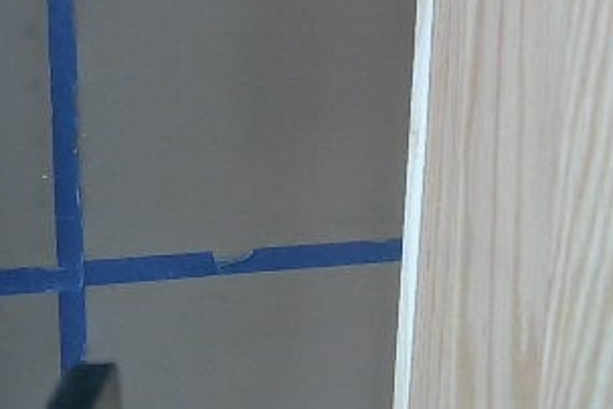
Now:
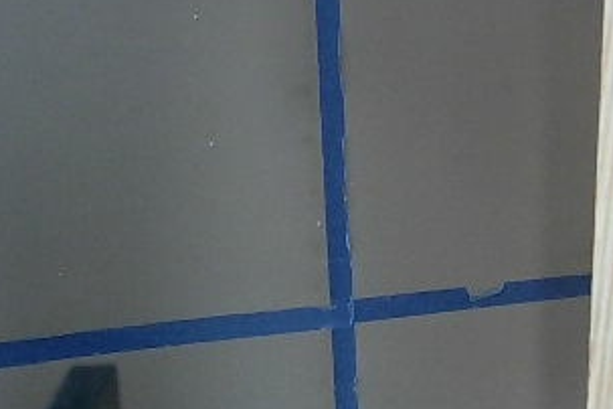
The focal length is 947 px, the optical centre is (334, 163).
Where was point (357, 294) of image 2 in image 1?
[88, 255]
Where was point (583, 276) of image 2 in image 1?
[346, 243]
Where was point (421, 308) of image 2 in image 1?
[161, 273]
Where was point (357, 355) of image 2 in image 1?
[86, 321]
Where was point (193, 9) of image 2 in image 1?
out of view
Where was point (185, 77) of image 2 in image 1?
out of view
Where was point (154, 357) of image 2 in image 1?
out of view
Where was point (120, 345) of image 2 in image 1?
out of view
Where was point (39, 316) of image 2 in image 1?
out of view
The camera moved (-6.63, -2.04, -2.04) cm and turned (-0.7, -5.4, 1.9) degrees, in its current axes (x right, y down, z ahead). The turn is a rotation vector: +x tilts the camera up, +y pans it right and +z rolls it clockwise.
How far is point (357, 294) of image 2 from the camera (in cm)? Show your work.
Same point in image 1: (88, 255)
Lens distortion: small
Corrected for the turn = (88, 255) rotated by (0.7, 5.4, -1.9) degrees = (184, 248)
Parallax in x = 184 − 357 = -173 px
Pixels from centre = 184 − 334 = -150 px
Depth = (focal length × move right − pixels from centre × move ahead) ÷ parallax = (947 × (-6.63) − (-150) × (-2.04)) ÷ (-173) = (-6278.61 − 306) ÷ (-173) = -6584.61 ÷ (-173) = 38.1 cm
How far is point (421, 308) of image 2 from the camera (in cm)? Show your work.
Same point in image 1: (161, 273)
Lens distortion: small
Corrected for the turn = (161, 273) rotated by (0.7, 5.4, -1.9) degrees = (256, 264)
Parallax in x = 256 − 421 = -165 px
Pixels from centre = 256 − 334 = -78 px
Depth = (focal length × move right − pixels from centre × move ahead) ÷ parallax = (947 × (-6.63) − (-78) × (-2.04)) ÷ (-165) = (-6278.61 − 159.12) ÷ (-165) = -6437.73 ÷ (-165) = 39.0 cm
